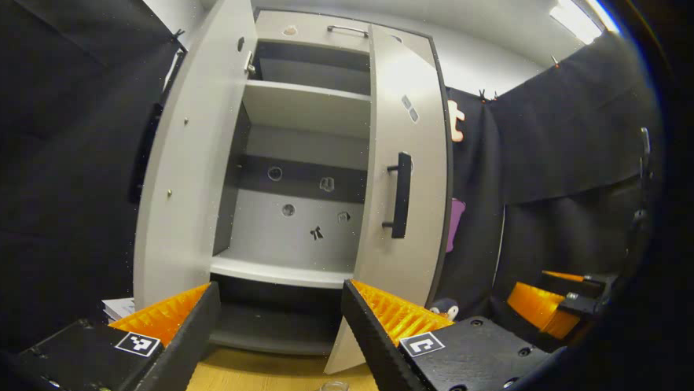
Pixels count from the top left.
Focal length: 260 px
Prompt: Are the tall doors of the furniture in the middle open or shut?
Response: Both open

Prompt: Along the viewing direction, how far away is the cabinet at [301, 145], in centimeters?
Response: 69.6

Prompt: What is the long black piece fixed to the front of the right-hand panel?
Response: It is a door handle.

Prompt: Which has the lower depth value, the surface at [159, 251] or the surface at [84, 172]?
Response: surface at [159, 251]

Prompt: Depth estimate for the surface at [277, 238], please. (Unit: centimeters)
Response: 67.4

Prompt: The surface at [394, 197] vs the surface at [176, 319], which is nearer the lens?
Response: surface at [176, 319]

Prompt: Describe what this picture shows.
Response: A gripper with orange fingers faces a pale cabinet with shelves inside, with dark curtains hanging on either side.

